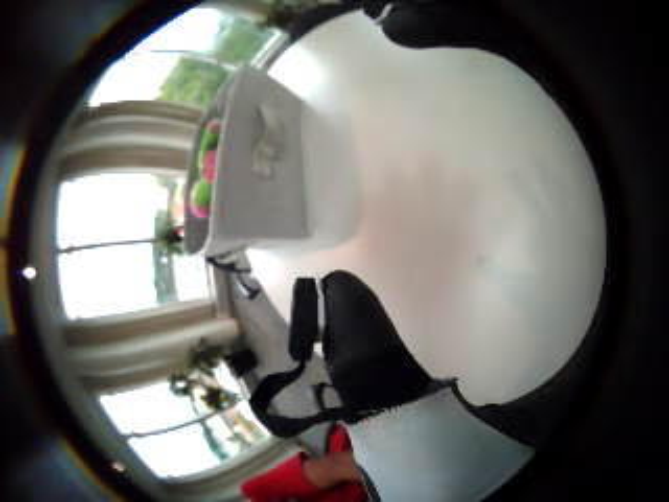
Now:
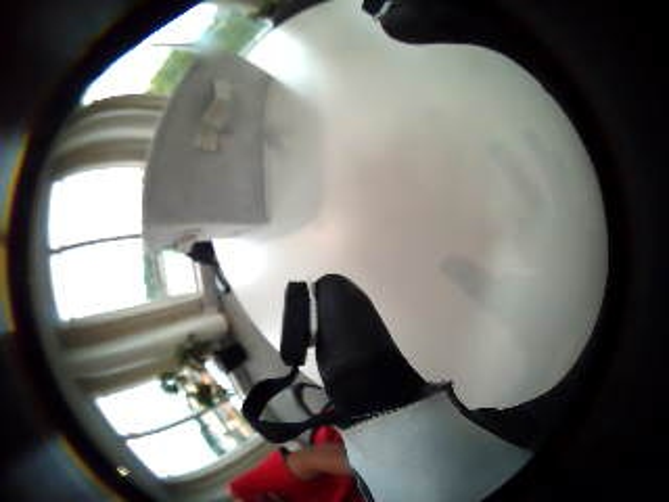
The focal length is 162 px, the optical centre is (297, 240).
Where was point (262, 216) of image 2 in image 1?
[305, 232]
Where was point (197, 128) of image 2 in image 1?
[254, 154]
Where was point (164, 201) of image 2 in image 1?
[233, 219]
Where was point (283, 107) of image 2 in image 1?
[322, 138]
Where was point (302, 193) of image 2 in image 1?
[342, 215]
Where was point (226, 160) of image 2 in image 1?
[279, 184]
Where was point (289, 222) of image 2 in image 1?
[330, 238]
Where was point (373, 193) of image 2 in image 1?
[400, 219]
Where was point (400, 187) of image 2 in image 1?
[420, 216]
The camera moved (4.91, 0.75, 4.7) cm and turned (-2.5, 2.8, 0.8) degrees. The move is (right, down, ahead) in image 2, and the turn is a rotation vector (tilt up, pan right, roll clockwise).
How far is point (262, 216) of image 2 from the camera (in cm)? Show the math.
Same point in image 1: (305, 232)
Lens distortion: small
Corrected for the turn = (305, 232) rotated by (2.5, -2.8, -0.8) degrees = (297, 225)
Disparity in x = 297 − 262 = 35 px
Pixels from centre = 297 − 297 = 0 px
Depth = (focal length × move right − pixels from centre × move ahead) / disparity = (162 × 4.91 − 0 × 4.7) / 35 = (795.42 − 0) / 35 = 795.42 / 35 = 22.7 cm
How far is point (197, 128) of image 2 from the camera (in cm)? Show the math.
Same point in image 1: (254, 154)
Lens distortion: too large to triangulate
Depth by eye ≈ 15.0 cm
